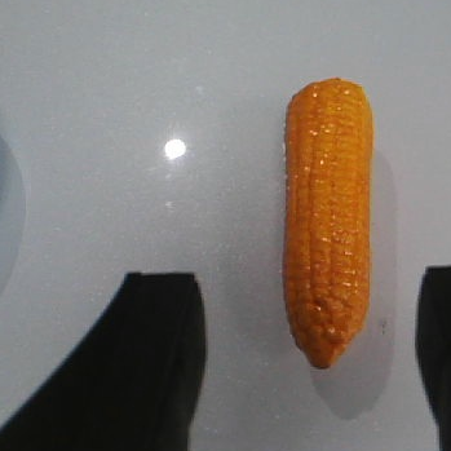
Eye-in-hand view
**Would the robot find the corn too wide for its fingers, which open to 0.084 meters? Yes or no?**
no

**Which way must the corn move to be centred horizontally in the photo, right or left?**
left

